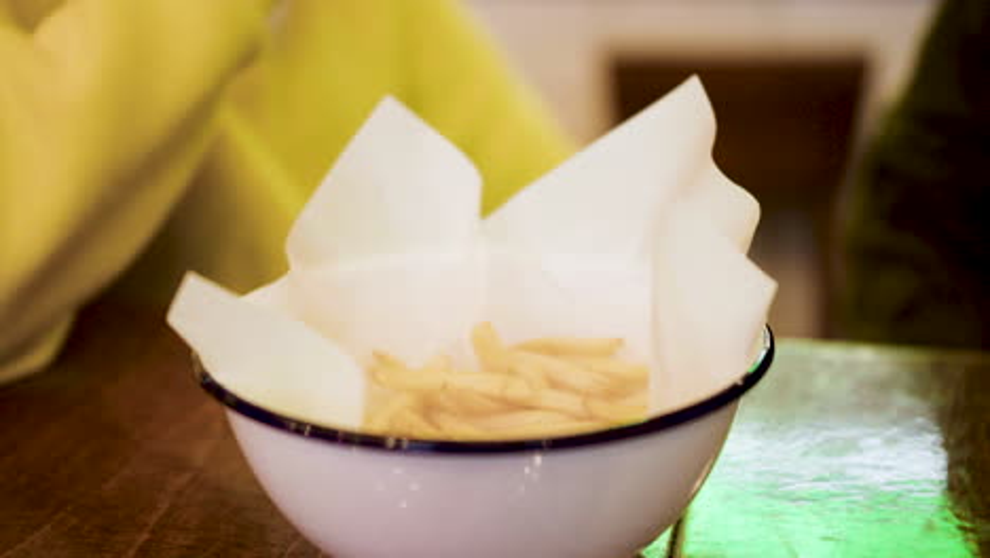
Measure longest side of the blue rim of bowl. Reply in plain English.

Looks like 14.6 centimeters.

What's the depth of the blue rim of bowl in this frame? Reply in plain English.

The camera is 44.0 centimeters from the blue rim of bowl.

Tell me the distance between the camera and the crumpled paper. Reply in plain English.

It's 56.4 centimeters away.

